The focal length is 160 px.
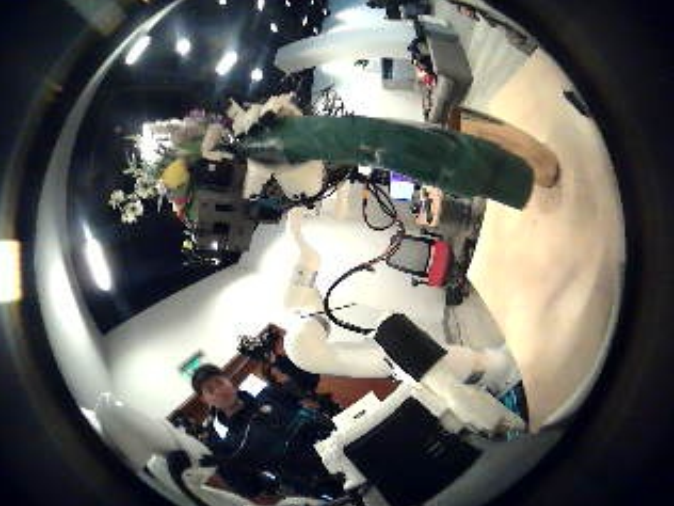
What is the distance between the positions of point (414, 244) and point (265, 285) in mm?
2167

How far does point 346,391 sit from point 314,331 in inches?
56.35

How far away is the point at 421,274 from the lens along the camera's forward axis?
1.808 m

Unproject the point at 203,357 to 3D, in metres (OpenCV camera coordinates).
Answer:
(-1.340, 1.077, 1.132)

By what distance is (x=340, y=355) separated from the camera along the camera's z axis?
0.360 m

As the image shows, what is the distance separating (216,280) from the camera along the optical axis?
227.5 centimetres

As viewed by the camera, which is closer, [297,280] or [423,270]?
[297,280]

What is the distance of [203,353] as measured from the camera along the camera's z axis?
117.4 centimetres

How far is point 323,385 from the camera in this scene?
1.306 m

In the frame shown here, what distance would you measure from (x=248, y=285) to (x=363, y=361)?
2.425 metres

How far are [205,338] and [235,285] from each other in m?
1.021

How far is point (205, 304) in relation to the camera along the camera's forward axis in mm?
1792

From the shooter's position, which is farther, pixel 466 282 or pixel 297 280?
pixel 466 282

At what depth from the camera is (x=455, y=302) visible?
5.369 feet

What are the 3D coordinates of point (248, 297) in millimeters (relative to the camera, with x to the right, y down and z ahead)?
(-1247, 641, 2059)

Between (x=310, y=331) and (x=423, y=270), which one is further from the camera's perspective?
(x=423, y=270)

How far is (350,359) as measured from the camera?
1.161 feet

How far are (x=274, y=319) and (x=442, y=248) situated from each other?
2.058 metres

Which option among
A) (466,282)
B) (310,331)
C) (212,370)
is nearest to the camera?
(310,331)

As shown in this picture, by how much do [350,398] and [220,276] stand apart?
2.638 m

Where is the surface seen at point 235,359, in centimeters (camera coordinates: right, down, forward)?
(-95.7, 102.9, 119.7)

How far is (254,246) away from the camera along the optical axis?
9.177 feet

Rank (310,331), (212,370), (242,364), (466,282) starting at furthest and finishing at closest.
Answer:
(466,282)
(242,364)
(212,370)
(310,331)
